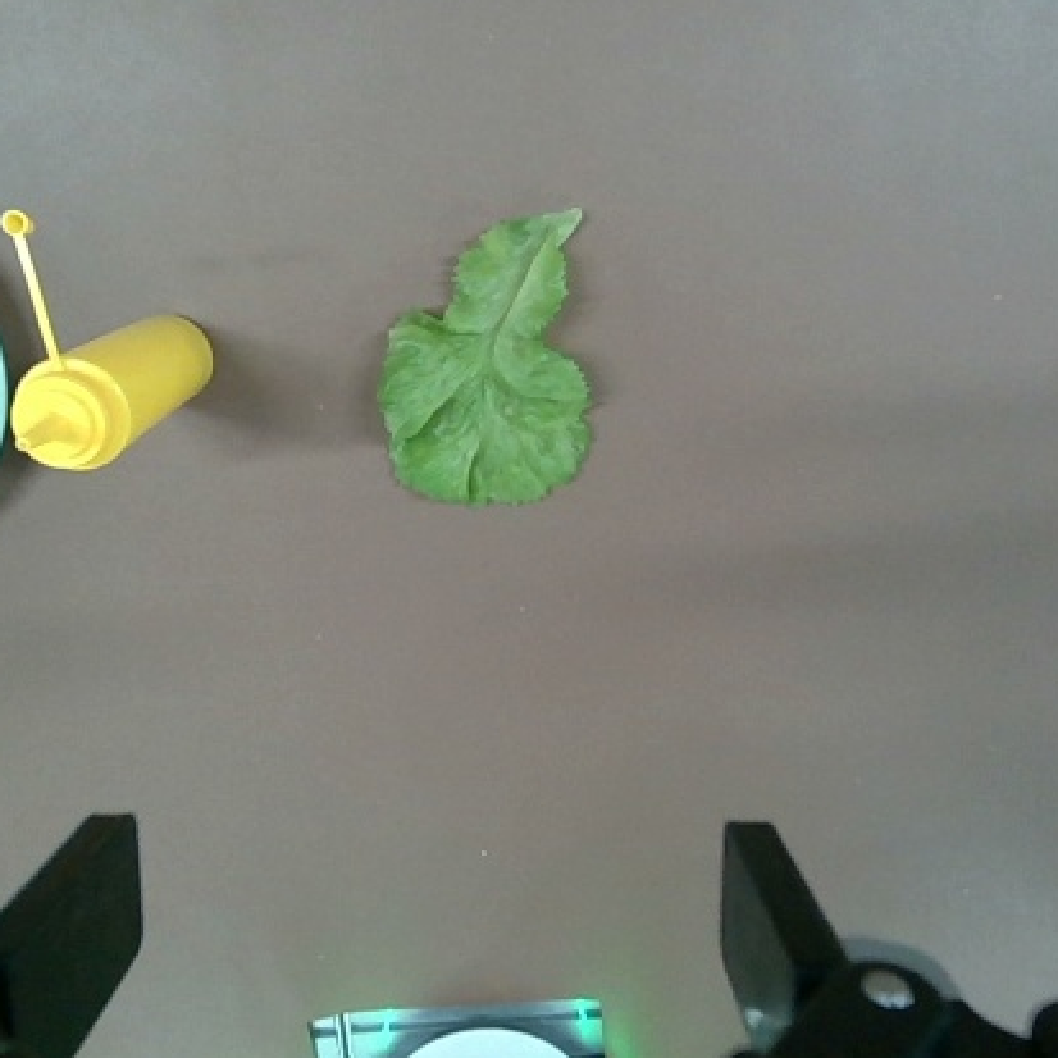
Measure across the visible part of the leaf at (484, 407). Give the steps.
Physical span ≈ 14.2 cm
Opposite edges: (477, 240), (488, 501)
Span in the image = √((488 − 477)² + (501 − 240)²) = 261 px
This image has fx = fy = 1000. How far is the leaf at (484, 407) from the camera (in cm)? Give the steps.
Depth = focal length × physical span / span in the image = 1000 × 14.2 / 261 = 54.4 cm
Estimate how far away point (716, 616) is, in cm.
58.7
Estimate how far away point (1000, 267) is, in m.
0.530
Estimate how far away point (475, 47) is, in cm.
49.5
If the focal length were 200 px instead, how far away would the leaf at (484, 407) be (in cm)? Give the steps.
Depth = focal length × physical span / span in the image = 200 × 14.2 / 261 = 10.9 cm
